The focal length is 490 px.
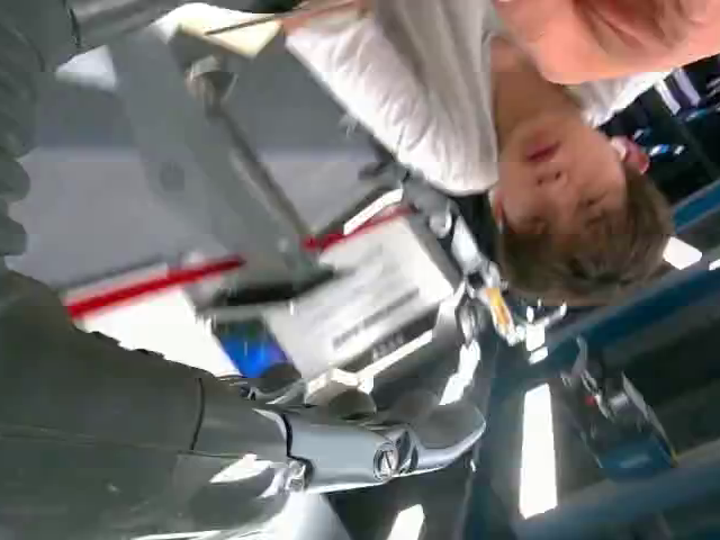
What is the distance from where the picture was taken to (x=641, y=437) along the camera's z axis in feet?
6.381

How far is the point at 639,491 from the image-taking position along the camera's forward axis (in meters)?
1.925

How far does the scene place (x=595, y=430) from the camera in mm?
2054

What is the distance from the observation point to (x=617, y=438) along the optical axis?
2.001m
